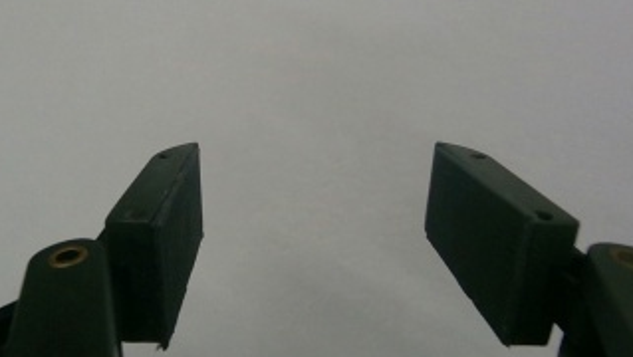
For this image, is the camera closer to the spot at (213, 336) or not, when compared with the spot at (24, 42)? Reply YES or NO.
YES.
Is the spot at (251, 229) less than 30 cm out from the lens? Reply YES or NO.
YES.
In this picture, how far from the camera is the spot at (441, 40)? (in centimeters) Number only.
21.3
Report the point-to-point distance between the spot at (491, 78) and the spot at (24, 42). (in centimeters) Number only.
25.4
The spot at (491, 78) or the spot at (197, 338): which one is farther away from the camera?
spot at (491, 78)
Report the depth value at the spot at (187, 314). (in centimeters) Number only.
16.9
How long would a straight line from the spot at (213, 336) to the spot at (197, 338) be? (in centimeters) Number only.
0.6
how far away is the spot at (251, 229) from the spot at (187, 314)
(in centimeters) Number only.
4.2
